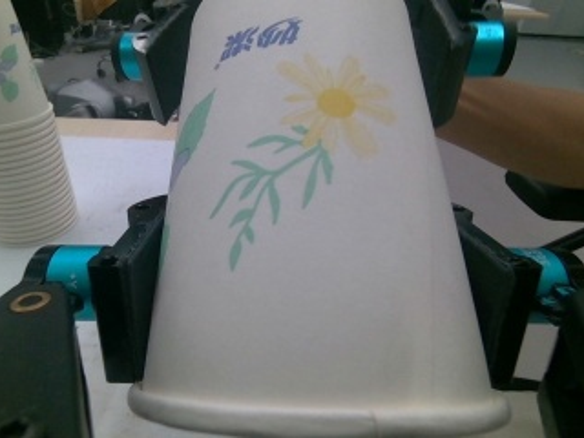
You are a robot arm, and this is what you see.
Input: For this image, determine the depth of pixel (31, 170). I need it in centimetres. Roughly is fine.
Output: 28 centimetres
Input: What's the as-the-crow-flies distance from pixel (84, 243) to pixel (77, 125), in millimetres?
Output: 304 millimetres
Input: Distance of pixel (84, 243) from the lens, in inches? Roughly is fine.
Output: 12 inches
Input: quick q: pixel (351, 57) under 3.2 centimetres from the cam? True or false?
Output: false
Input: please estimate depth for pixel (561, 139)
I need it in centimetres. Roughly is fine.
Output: 29 centimetres
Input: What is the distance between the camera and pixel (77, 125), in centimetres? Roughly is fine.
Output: 54 centimetres
